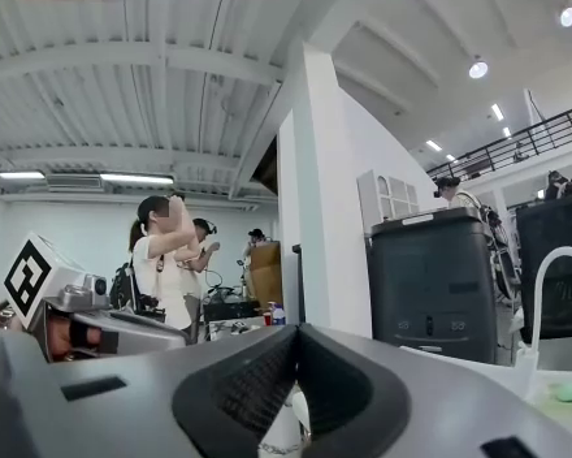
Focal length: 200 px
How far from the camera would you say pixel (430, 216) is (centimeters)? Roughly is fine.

66

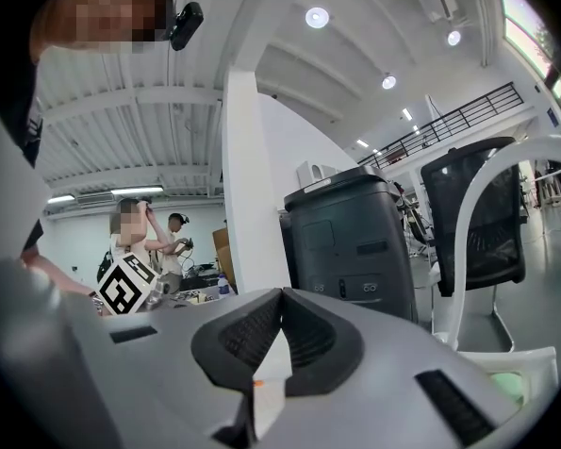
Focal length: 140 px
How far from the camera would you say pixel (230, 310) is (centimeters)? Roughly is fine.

7

